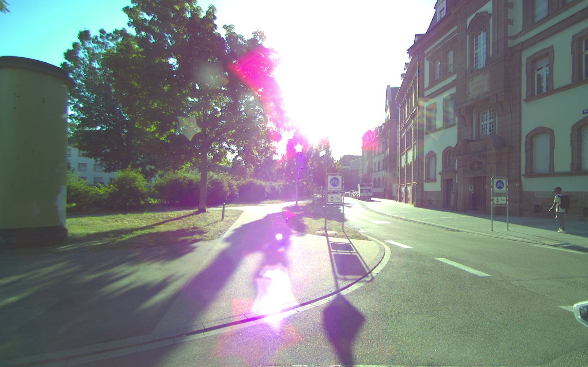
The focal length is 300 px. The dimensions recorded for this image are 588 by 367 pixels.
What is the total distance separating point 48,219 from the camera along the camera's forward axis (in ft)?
23.8

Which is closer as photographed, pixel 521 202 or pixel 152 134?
pixel 152 134

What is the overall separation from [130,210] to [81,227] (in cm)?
724

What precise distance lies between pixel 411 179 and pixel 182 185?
24941 mm

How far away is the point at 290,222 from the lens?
40.0 ft

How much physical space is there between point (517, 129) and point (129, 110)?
71.9 ft

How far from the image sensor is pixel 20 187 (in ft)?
22.4

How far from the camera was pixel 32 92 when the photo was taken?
697 centimetres

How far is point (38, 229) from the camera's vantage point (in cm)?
704

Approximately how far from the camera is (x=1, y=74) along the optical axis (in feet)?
22.1

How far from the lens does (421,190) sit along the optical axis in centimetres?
2869

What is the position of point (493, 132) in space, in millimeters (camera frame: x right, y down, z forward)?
(12882, -3350, 19709)

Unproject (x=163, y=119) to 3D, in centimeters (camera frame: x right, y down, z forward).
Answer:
(-563, -271, 1285)

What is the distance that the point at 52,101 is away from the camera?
730 centimetres

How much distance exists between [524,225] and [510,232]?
2.33 metres

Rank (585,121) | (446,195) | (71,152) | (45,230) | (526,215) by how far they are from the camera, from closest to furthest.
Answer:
(45,230)
(585,121)
(526,215)
(446,195)
(71,152)

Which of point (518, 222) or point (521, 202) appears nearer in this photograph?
point (518, 222)

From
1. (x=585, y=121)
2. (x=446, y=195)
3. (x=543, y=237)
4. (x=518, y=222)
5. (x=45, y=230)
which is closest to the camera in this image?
(x=45, y=230)

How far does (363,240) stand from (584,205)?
1345 cm

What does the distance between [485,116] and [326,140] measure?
27237 millimetres

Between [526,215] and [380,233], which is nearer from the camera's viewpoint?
[380,233]

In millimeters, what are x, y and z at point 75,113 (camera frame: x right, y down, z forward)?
(-35951, -11300, 49165)

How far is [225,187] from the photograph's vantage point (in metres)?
27.1
